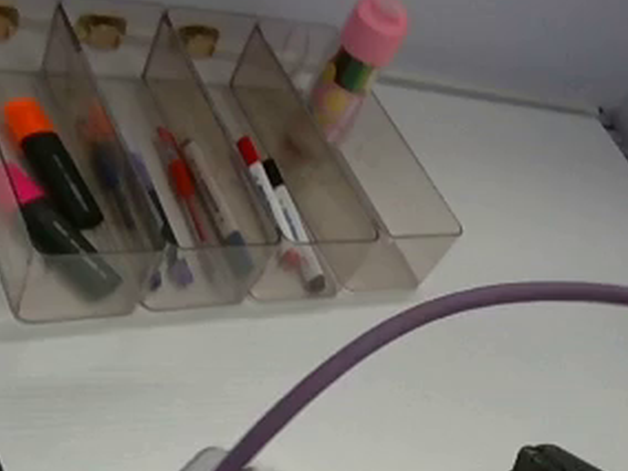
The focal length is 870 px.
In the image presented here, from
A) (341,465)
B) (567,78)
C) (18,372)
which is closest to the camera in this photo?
(18,372)

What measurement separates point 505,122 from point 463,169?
0.415 feet

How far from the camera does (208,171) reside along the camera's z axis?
63.8 centimetres

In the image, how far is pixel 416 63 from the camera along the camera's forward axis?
90.2 centimetres

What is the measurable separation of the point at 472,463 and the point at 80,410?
0.846ft

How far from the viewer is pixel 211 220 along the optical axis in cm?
60.9

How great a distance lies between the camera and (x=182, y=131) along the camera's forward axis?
0.659 metres

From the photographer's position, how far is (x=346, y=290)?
2.031ft

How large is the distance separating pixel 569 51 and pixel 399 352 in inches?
20.02

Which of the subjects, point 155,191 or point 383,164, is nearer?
point 155,191

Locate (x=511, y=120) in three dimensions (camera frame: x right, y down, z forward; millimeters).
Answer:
(202, -115, 919)

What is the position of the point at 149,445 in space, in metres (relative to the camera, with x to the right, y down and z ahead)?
(-0.091, 0.115, 0.463)

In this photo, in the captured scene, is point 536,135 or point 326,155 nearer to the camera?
point 326,155

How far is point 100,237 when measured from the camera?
1.798 feet

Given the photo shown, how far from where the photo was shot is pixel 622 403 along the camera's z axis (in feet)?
2.212

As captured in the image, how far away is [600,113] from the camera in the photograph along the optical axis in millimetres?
1075

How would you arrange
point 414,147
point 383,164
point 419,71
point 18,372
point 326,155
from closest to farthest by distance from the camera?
1. point 18,372
2. point 326,155
3. point 383,164
4. point 414,147
5. point 419,71

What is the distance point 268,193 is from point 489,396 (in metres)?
0.217

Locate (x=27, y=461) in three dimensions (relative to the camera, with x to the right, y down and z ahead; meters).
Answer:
(-0.146, 0.114, 0.425)

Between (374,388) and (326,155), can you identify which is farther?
(326,155)

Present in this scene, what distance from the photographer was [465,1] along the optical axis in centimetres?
86.5

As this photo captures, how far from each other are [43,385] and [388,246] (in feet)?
0.816

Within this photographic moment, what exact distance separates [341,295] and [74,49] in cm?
24.4
